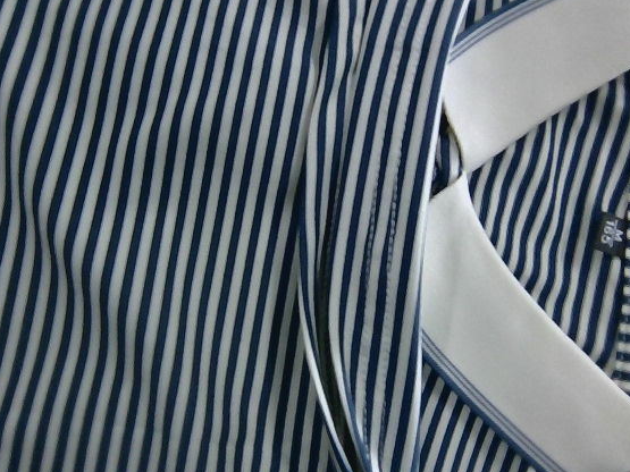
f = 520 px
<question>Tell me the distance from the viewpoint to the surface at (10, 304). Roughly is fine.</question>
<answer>16 centimetres</answer>
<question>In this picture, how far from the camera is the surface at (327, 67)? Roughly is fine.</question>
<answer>17 centimetres</answer>
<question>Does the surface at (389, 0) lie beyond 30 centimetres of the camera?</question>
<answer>no</answer>
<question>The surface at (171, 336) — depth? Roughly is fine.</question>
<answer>17 centimetres</answer>
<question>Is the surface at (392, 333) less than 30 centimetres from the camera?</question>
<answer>yes</answer>
